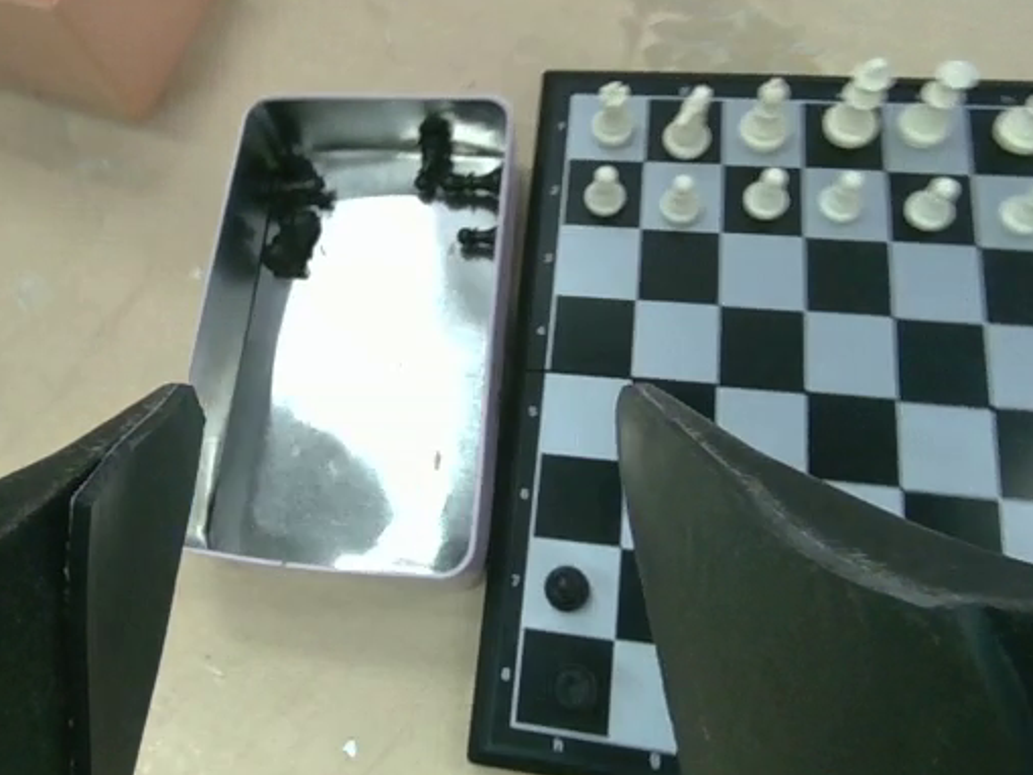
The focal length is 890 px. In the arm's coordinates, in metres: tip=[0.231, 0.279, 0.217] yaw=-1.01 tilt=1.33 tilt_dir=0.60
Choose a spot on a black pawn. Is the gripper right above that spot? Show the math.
Black pawn: pixel (563, 583)
Spot straight below the gripper: (508, 568)
Gap right in the image ~ 0.020 m
Gap up in the image ~ -0.006 m
Image right, in the arm's axes = (cos(yaw), sin(yaw)) = (cos(-1.01), sin(-1.01)) = (0.532, -0.847)
Image up, in the arm's axes = (-sin(yaw), cos(yaw)) = (0.847, 0.532)
Move = gap right * image right + gap up * image up = 0.020 * (0.532, -0.847) + (-0.006) * (0.847, 0.532) = (0.006, -0.020) m
New position = tip + move = (0.231, 0.279) + (0.006, -0.020) = (0.237, 0.259) m
Distance to move = sqrt(0.006**2 + (-0.020)**2) = 0.021 m
Lined up (within 0.02 m)? 0.021 >= 0.02, so no
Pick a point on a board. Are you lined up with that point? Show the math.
Board: pixel (999, 378)
Spot straight below the gripper: (508, 568)
Gap right in the image ~ 0.181 m
Gap up in the image ~ 0.060 m
Image right, in the arm's axes = (cos(yaw), sin(yaw)) = (cos(-1.01), sin(-1.01)) = (0.532, -0.847)
Image up, in the arm's axes = (-sin(yaw), cos(yaw)) = (0.847, 0.532)
Move = gap right * image right + gap up * image up = 0.181 * (0.532, -0.847) + 0.060 * (0.847, 0.532) = (0.147, -0.121) m
New position = tip + move = (0.231, 0.279) + (0.147, -0.121) = (0.378, 0.158) m
Distance to move = sqrt(0.147**2 + (-0.121)**2) = 0.190 m
Lined up (within 0.02 m)? 0.190 >= 0.02, so no
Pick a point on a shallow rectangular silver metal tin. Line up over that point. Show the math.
Shallow rectangular silver metal tin: pixel (343, 358)
Spot straight below the gripper: (508, 568)
Gap right in the image ~ -0.066 m
Gap up in the image ~ 0.090 m
Image right, in the arm's axes = (cos(yaw), sin(yaw)) = (cos(-1.01), sin(-1.01)) = (0.532, -0.847)
Image up, in the arm's axes = (-sin(yaw), cos(yaw)) = (0.847, 0.532)
Move = gap right * image right + gap up * image up = -0.066 * (0.532, -0.847) + 0.090 * (0.847, 0.532) = (0.041, 0.104) m
New position = tip + move = (0.231, 0.279) + (0.041, 0.104) = (0.272, 0.383) m
Distance to move = sqrt(0.041**2 + 0.104**2) = 0.112 m
Lined up before the move (within 0.02 m)? 0.112 >= 0.02, so no
